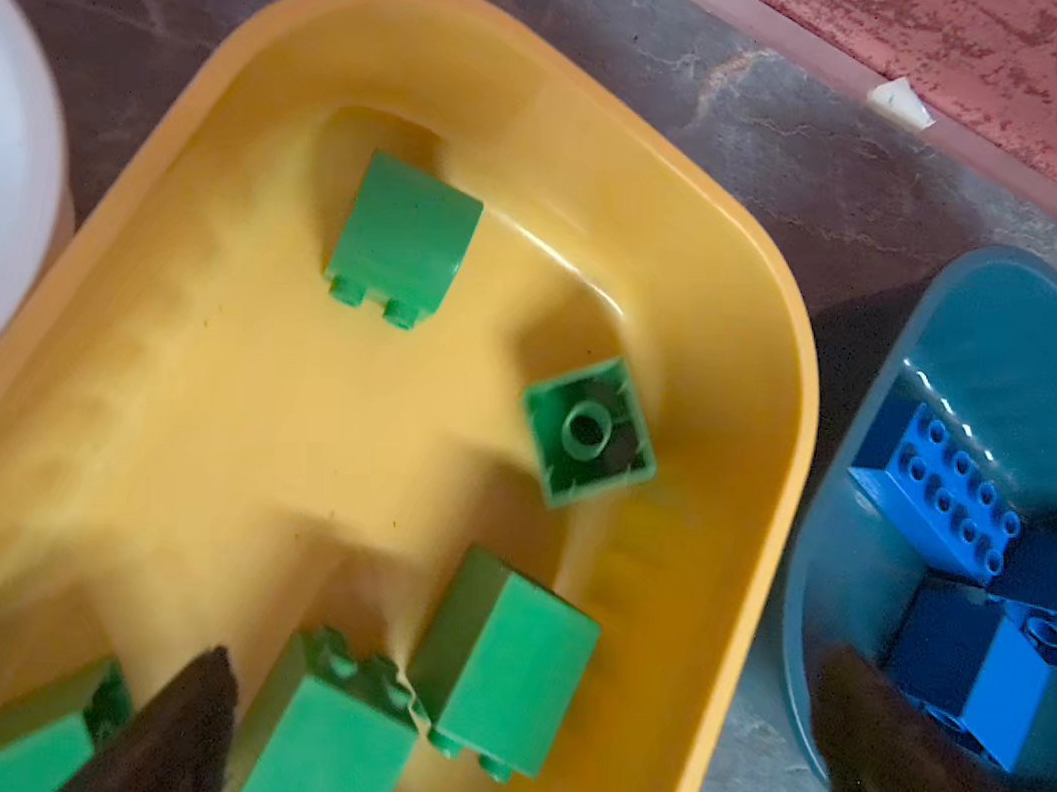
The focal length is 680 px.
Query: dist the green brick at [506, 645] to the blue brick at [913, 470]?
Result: ~166 mm
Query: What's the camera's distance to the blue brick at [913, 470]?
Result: ~245 mm
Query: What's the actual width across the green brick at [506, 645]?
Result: ~43 mm
